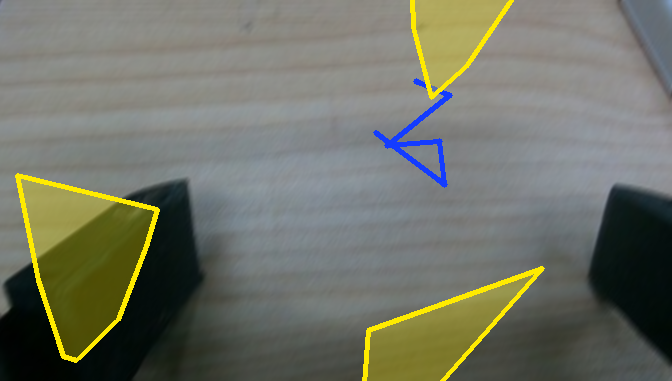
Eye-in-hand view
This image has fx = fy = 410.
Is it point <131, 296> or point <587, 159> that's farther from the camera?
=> Point <587, 159>
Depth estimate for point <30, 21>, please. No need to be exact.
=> 13 centimeters
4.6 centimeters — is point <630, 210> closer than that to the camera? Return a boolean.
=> False
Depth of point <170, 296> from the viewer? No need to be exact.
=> 8 centimeters
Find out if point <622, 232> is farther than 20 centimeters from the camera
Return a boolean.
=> False
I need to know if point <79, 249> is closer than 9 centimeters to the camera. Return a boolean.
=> True
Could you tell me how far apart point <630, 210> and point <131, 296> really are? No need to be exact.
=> 9 centimeters
